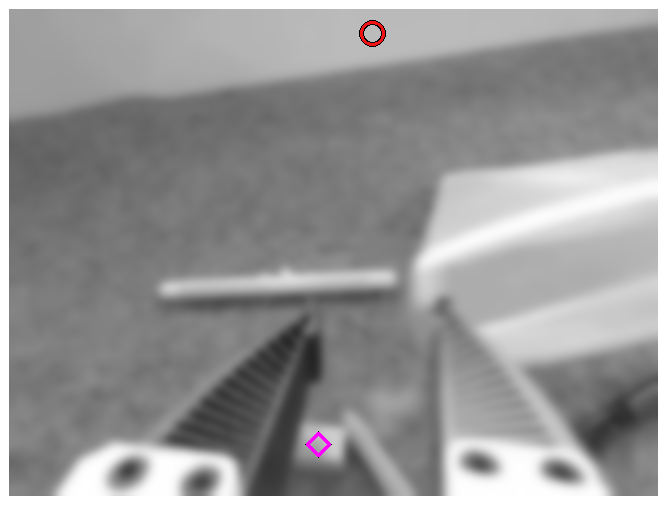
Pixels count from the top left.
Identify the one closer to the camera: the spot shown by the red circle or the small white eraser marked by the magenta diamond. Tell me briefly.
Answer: The small white eraser marked by the magenta diamond.
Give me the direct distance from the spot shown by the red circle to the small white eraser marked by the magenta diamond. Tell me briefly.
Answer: About 37.7 centimeters apart.
